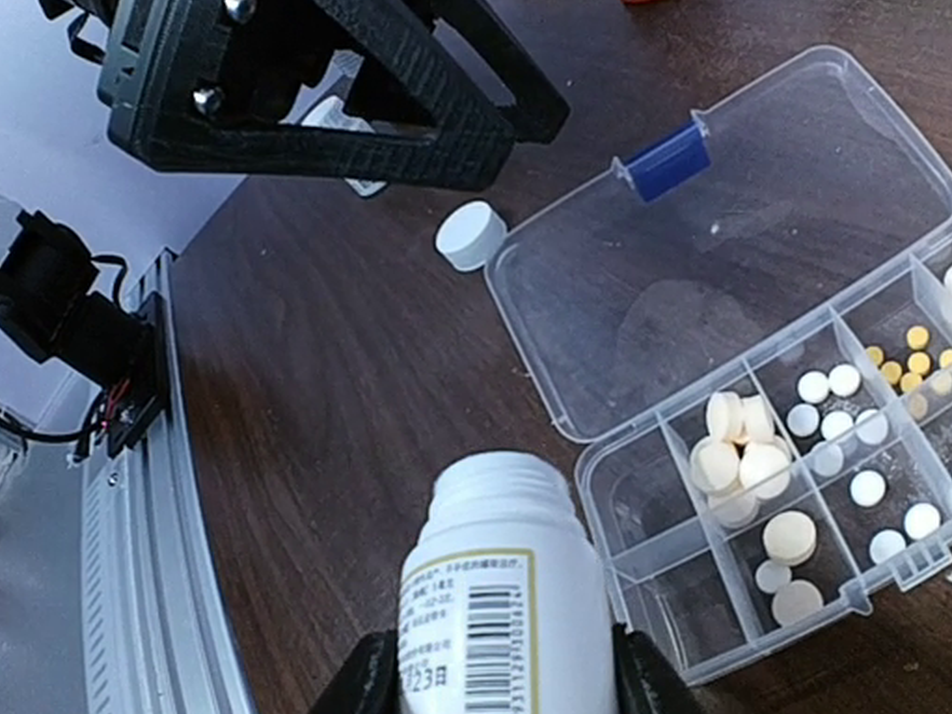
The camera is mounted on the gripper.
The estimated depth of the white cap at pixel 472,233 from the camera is 26 cm.
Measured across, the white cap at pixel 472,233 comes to 3 cm.
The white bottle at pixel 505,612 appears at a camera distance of 8 cm.
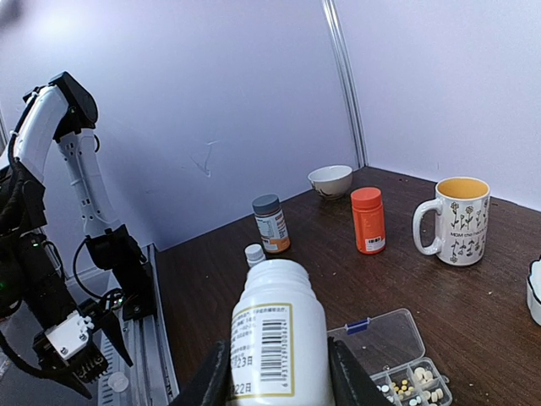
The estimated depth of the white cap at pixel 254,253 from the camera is 48 cm.
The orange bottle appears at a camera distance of 44 cm.
